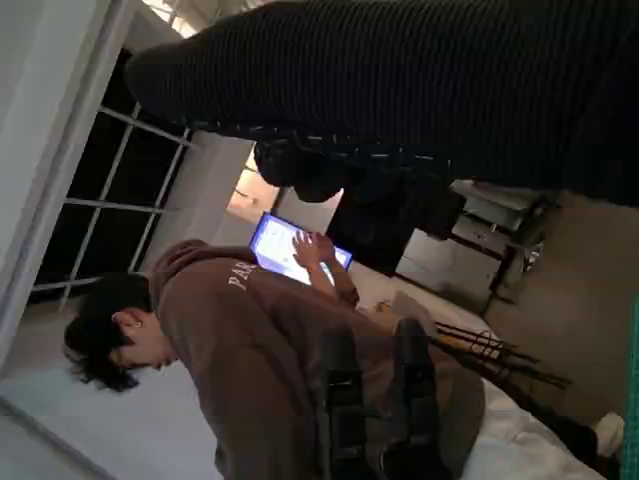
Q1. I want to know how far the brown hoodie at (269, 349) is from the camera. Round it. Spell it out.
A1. fifty-one centimetres

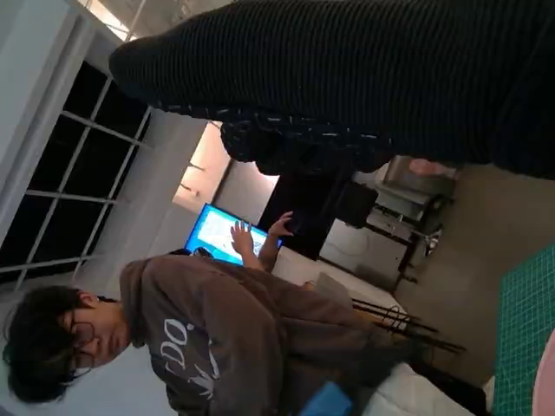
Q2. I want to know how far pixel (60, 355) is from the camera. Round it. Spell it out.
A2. sixty-six centimetres

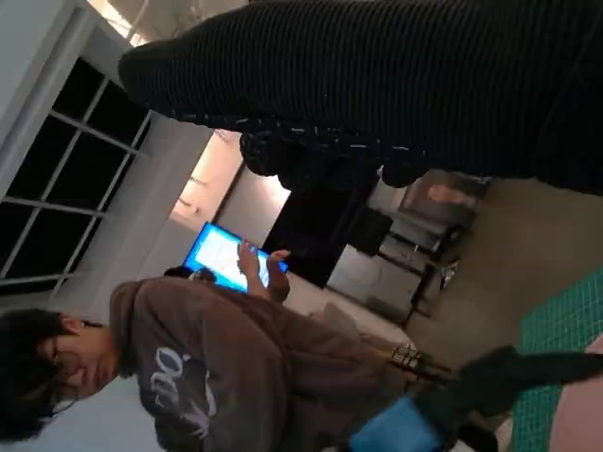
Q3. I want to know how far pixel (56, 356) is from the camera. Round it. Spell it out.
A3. sixty-four centimetres

